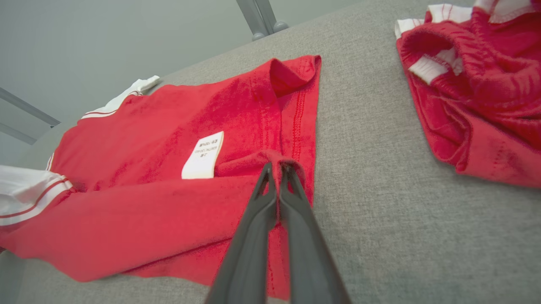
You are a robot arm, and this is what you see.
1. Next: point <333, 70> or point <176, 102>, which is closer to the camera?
point <333, 70>
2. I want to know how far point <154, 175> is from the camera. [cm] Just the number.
18
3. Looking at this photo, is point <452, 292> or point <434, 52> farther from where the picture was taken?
point <434, 52>
